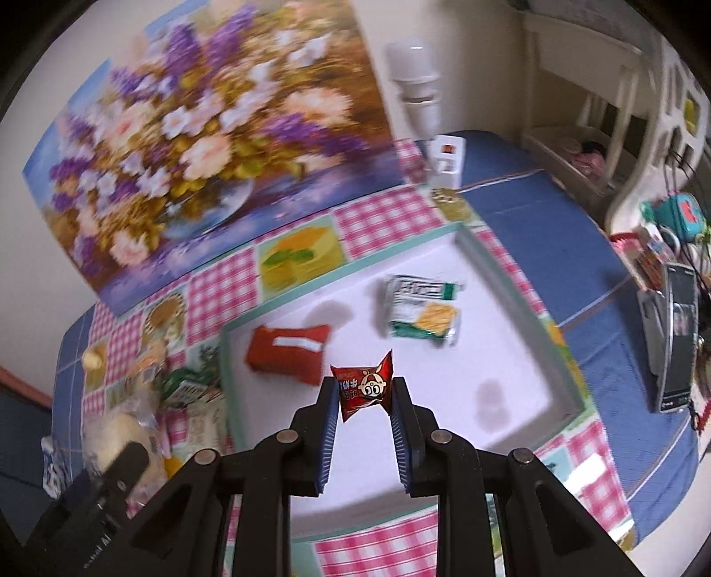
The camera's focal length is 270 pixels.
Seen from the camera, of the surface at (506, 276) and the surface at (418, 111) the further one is the surface at (506, 276).
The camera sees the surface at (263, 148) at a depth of 29 cm.
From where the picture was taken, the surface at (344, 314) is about 28 cm away.
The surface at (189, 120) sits 23 cm from the camera.
